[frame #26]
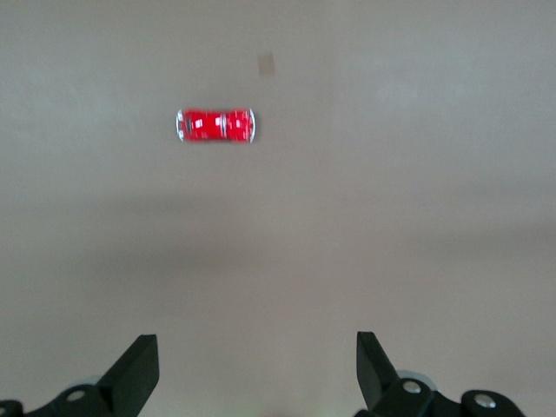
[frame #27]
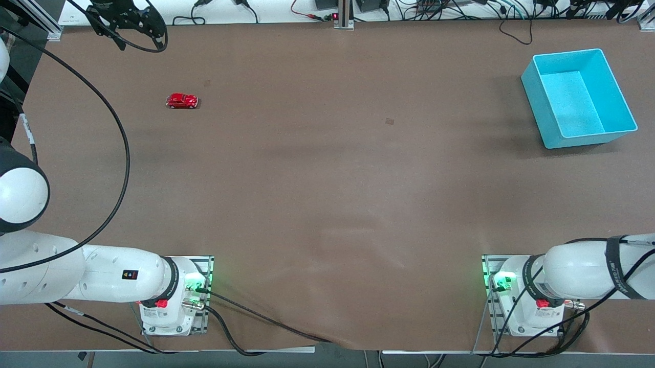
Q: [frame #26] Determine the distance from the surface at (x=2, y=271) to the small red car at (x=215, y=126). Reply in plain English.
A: From the surface at (x=2, y=271) to the small red car at (x=215, y=126) it is 44.5 centimeters.
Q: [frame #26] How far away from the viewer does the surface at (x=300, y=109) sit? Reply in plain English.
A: The camera is separated from the surface at (x=300, y=109) by 50.3 centimeters.
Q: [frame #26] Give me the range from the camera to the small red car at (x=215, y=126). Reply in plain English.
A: The picture puts the small red car at (x=215, y=126) at a depth of 48.9 centimeters.
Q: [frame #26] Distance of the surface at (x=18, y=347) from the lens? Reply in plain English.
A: The surface at (x=18, y=347) appears at a camera distance of 59.4 centimeters.
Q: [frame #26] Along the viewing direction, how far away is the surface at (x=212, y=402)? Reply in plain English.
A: From the look of it, the surface at (x=212, y=402) is 61.8 centimeters from the camera.
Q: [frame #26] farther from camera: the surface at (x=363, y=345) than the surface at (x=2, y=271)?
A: no
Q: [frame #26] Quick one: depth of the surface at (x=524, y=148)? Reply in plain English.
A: Seen from the camera, the surface at (x=524, y=148) lies at a depth of 50.9 centimeters.
